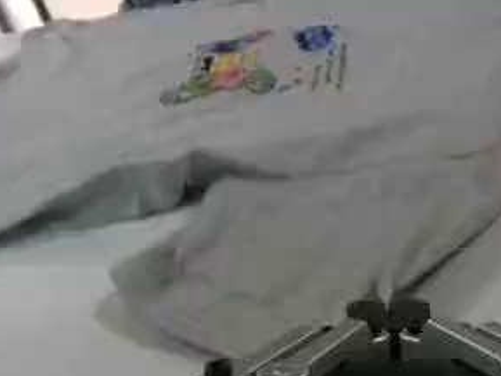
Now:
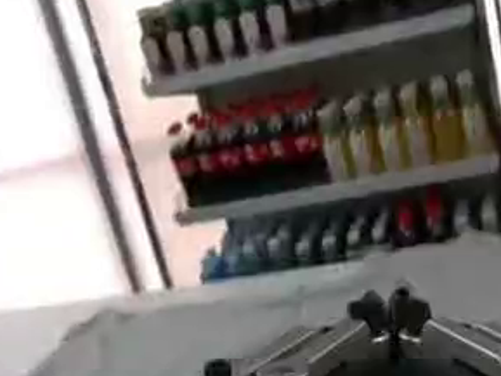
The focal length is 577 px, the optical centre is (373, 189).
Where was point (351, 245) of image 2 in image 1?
hidden
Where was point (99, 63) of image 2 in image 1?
out of view
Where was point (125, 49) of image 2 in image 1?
out of view
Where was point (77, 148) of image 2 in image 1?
out of view
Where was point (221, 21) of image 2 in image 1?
out of view
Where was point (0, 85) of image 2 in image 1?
out of view
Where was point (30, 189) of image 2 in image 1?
out of view
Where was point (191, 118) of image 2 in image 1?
out of view
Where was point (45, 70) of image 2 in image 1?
out of view
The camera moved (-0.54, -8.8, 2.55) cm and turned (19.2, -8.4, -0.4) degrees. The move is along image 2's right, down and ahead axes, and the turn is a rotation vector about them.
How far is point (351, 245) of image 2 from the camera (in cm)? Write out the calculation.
Same point in image 1: hidden, so can't triangulate
Depth by eye ≈ 151.1 cm
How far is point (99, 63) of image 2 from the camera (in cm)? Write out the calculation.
Same point in image 1: out of view, so can't triangulate
Depth by eye ≈ 142.7 cm
